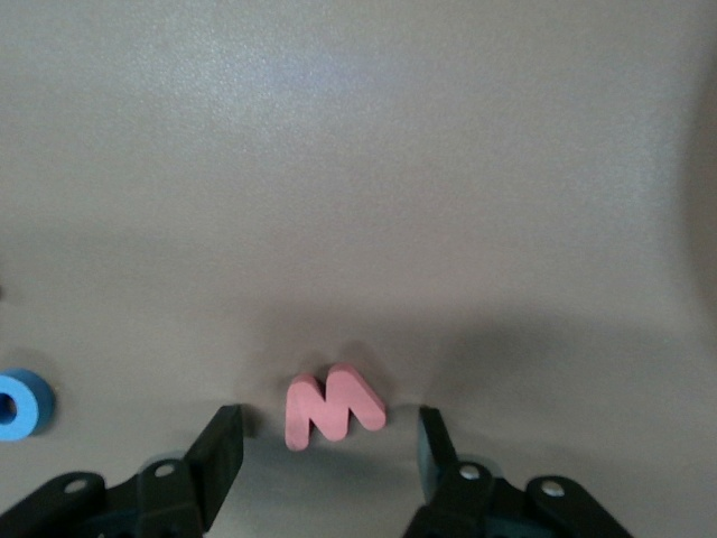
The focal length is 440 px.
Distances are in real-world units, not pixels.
The straight-line distance between the spot at (201, 137) and the spot at (146, 122) is 2.0 cm.
From where the picture was taken, the spot at (368, 439) is about 15.5 cm away.
The spot at (201, 137) lies at roughly 14.5 cm from the camera.
Measured in 3D, the distance from the spot at (633, 316) to the spot at (250, 187) is 13.7 cm.
Relative to the camera, the spot at (633, 316) sits at a depth of 14.5 cm.
A string stretched from the spot at (528, 294) to the spot at (368, 439) would measure 7.6 cm.
The spot at (146, 122) sits 14.6 cm from the camera.
